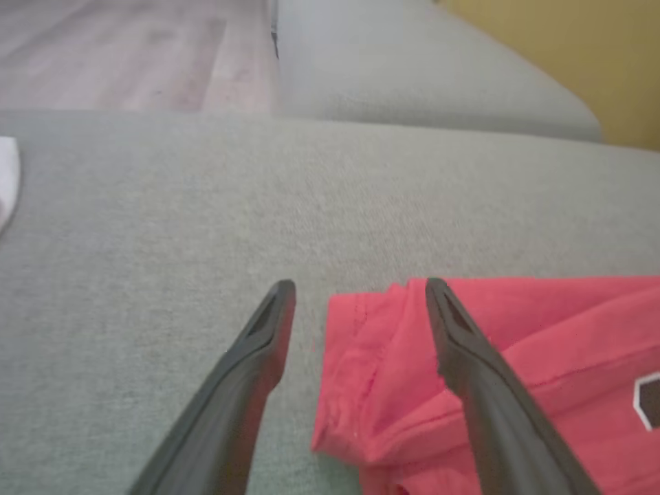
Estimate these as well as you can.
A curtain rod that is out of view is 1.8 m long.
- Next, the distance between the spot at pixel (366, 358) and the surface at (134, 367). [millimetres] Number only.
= 95
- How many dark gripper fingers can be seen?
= There are two dark gripper fingers.
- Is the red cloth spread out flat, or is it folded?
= Folded and a bit rumpled
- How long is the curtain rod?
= The curtain rod is 1.8 m long.
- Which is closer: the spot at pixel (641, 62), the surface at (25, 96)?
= spot at pixel (641, 62)
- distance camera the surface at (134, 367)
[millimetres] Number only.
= 141
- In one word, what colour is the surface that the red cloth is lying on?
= Grey
